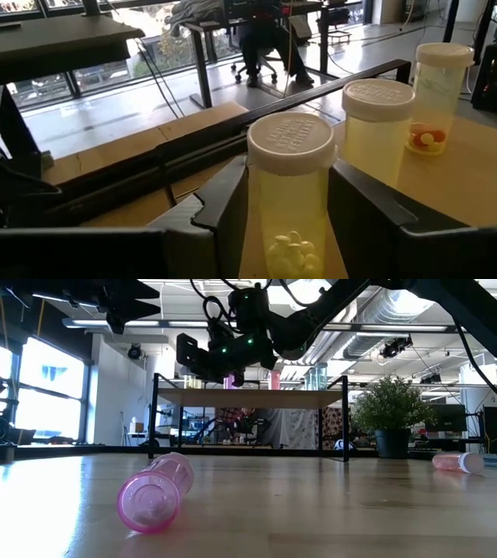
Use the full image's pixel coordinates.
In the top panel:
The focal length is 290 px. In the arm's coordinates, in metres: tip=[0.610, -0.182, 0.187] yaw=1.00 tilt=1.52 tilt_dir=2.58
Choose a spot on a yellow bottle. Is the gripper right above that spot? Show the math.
Yellow bottle: pixel (290, 194)
Spot straight below the gripper: (290, 166)
Gap right in the picture ≈ -0.001 m
Gap up in the picture ≈ -0.020 m
Picture right, in the arm's axes = (cos(yaw), sin(yaw)) = (cos(1.00), sin(1.00)) = (0.540, 0.841)
Picture up, in the arm's axes = (-sin(yaw), cos(yaw)) = (-0.841, 0.540)
Move = gap right · picture right + gap up · picture up = -0.001 · (0.540, 0.841) + (-0.020) · (-0.841, 0.540) = (0.016, -0.012) m
Target = tip + move = (0.610, -0.182) + (0.016, -0.012) = (0.626, -0.194) m
Distance to move = √(0.016² + (-0.012)²) = 0.02000 m
Lined up (within 0.02 m)? 0.02000 ≥ 0.02, so no
